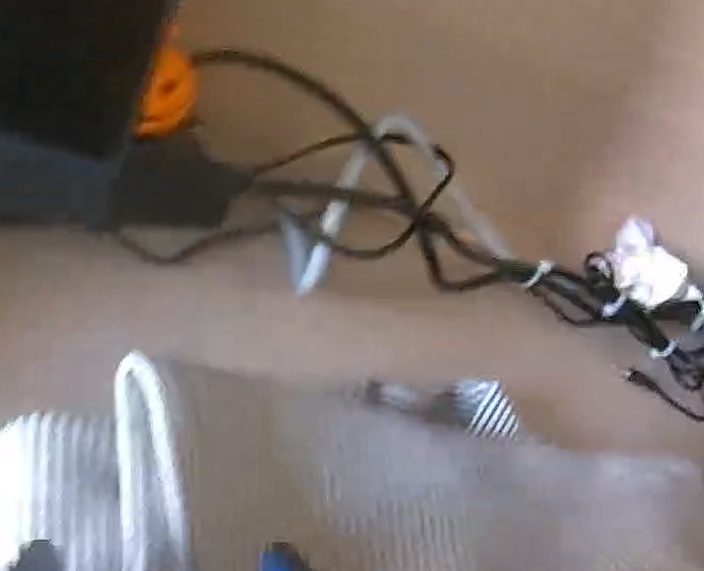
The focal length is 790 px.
Prompt: Camera-to-pixel (440,156) range? Round it. Tell me briefly.
Response: Estimated at 40 centimeters.

Prompt: Camera-to-pixel (327,364) range? Round it. Tell me briefly.
Response: Estimated at 33 centimeters.

Prompt: Camera-to-pixel (577,157) range? Round it. Tell me briefly.
Response: Estimated at 46 centimeters.

Prompt: Camera-to-pixel (279,449) range? Round it. Tell me briefly.
Response: Estimated at 23 centimeters.

Prompt: Camera-to-pixel (104,373) range? Round it. Tell me briefly.
Response: Estimated at 27 centimeters.

